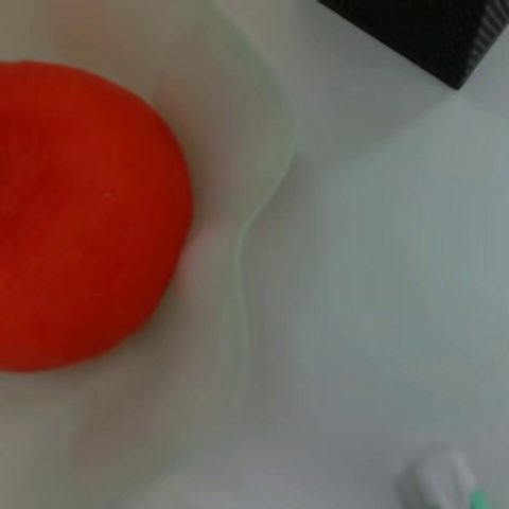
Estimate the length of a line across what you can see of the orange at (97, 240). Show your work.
Physical size ~ 7.8 cm
Edge pixels: (97, 75), (97, 355)
Size in pixels = 355 - 75 = 280 px
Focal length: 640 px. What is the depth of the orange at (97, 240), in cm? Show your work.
Depth = focal length * physical size / size in pixels = 640 * 7.8 / 280 = 17.8 cm
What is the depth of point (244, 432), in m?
0.202
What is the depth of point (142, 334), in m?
0.197
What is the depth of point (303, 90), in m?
0.225
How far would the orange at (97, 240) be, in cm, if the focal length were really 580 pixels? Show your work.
Depth = focal length * physical size / size in pixels = 580 * 7.8 / 280 = 16.2 cm
